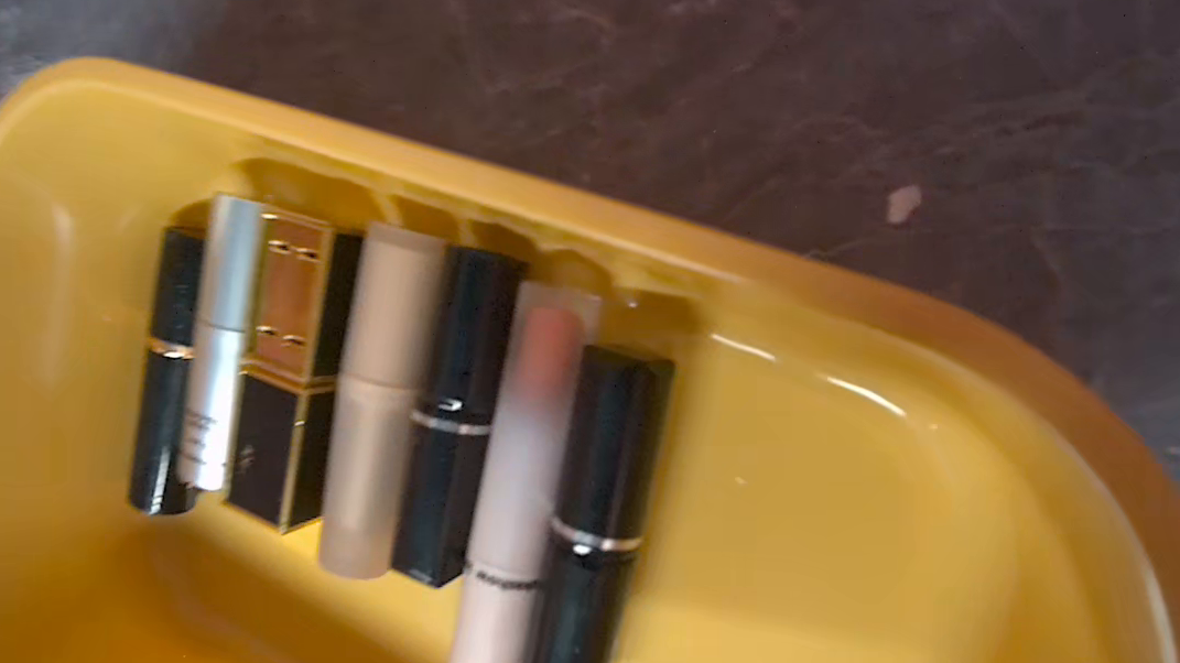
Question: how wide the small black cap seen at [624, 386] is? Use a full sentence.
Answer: Edge to edge, the small black cap seen at [624, 386] spans 18 mm.

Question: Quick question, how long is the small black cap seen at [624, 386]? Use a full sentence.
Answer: The span of the small black cap seen at [624, 386] along its longest direction is 36 mm.

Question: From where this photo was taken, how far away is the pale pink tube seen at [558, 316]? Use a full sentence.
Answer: The range from the camera to the pale pink tube seen at [558, 316] is 164 mm.

